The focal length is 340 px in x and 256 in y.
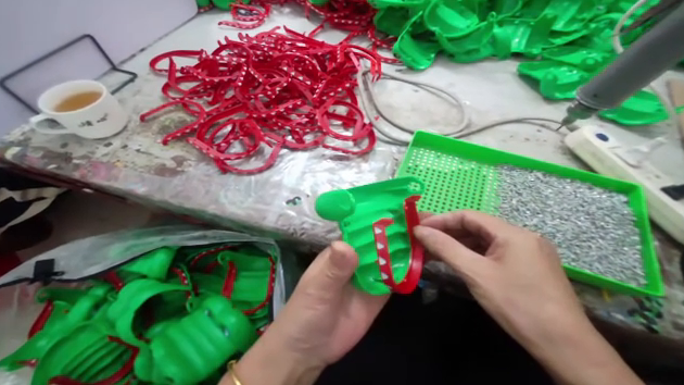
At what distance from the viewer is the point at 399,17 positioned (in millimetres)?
542

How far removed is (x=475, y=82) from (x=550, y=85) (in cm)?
10.2

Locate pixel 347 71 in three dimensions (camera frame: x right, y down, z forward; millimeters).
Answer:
(8, -241, 479)

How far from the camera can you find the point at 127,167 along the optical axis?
1.301 feet

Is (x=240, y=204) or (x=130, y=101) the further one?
(x=130, y=101)

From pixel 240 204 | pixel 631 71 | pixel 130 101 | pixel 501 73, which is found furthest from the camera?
pixel 501 73

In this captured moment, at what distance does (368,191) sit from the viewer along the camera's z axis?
12.00 inches

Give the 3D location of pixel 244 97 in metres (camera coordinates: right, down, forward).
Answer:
(-0.132, -0.170, 0.428)

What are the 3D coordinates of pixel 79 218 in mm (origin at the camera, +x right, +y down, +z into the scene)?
(-836, 107, 1063)

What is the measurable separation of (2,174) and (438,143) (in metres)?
0.691

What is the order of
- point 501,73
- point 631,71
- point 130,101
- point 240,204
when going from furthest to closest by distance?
point 501,73 > point 130,101 > point 240,204 > point 631,71

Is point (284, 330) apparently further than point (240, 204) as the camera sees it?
No

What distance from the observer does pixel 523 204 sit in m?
0.405

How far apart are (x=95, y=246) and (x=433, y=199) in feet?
1.537

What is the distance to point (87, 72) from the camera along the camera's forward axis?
42.5cm

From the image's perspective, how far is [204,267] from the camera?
533 millimetres

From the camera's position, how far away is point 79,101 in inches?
14.55

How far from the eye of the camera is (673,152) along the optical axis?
49.8cm

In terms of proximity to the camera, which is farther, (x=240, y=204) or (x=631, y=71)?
(x=240, y=204)

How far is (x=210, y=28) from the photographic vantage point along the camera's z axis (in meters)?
0.548

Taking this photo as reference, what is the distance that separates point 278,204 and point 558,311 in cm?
26.4

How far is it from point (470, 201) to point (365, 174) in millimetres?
122

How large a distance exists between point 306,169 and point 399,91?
23.3 centimetres
